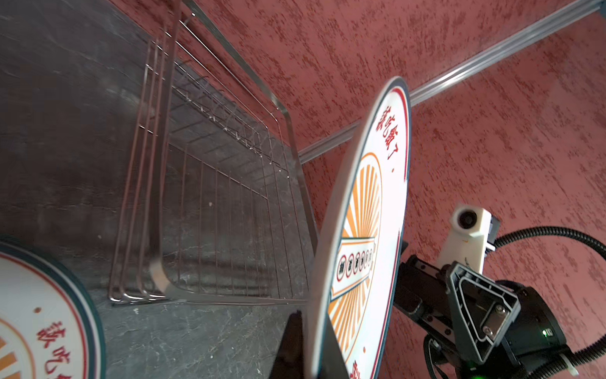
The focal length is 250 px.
Which object lies further away from the lens, pixel (52, 241) or pixel (306, 3)?
Answer: Pixel (306, 3)
Which object lies further away from the lens, pixel (107, 262) or pixel (41, 343)?
Answer: Pixel (107, 262)
Which object lies further away from the lens, pixel (255, 224) or pixel (48, 307)?
Answer: Pixel (255, 224)
Please tell me the depth of pixel (261, 247) as seen from the camera. (Unit: cm)
Answer: Roughly 50.6 cm
How far from pixel (107, 262) is pixel (41, 343), in cm?
Answer: Roughly 8.4 cm
